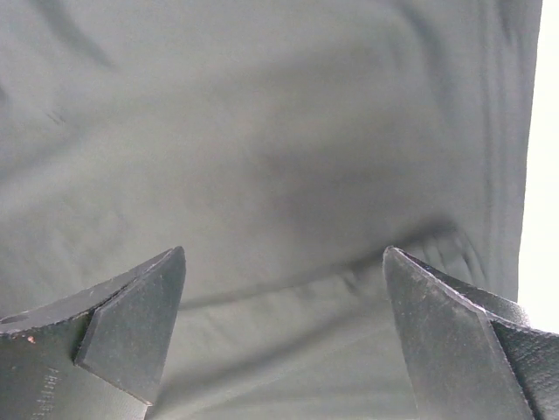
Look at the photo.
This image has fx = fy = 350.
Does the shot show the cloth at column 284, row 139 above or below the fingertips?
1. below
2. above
2
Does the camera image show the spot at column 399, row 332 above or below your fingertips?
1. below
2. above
1
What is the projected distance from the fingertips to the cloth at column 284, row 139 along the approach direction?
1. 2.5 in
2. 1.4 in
1
